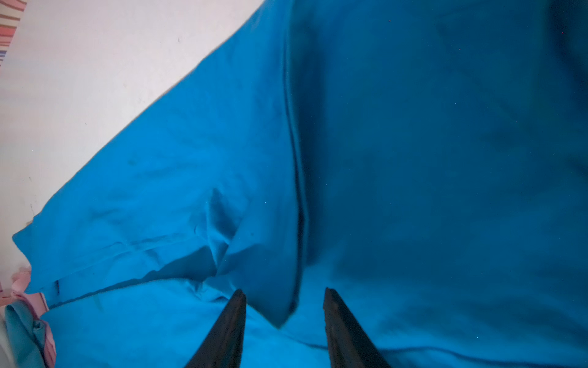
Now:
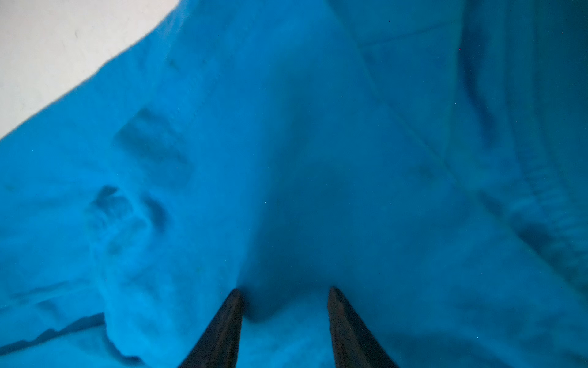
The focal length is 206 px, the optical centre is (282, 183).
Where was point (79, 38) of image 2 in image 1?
[181, 42]
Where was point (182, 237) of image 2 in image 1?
[259, 199]
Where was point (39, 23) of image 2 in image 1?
[152, 35]
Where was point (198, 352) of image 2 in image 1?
on the gripper
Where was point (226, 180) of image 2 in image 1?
[298, 150]
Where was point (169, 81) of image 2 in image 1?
[254, 69]
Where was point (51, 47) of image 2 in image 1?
[161, 53]
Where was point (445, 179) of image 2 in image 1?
[523, 144]
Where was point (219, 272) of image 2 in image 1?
[289, 229]
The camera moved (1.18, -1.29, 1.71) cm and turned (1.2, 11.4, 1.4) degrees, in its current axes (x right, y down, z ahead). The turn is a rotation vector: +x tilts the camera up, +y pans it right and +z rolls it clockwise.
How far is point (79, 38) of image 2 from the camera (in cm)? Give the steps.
Match in image 1: (181, 42)
Lens distortion: small, but non-square pixels can throw off triangulation
Depth: about 11.9 cm
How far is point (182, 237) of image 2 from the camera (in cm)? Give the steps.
Match in image 1: (259, 199)
Lens distortion: small
Without the rotation = (259, 199) rotated by (-1.2, -11.4, -1.4) degrees = (216, 205)
Disparity in x = 216 - 182 = 34 px
Pixels from centre = 216 - 282 = -66 px
Depth = (focal length * move right - pixels from centre * move ahead) / disparity = (206 * 1.18 - (-66) * 1.71) / 34 = (243.08 - (-112.86)) / 34 = 355.94 / 34 = 10.5 cm
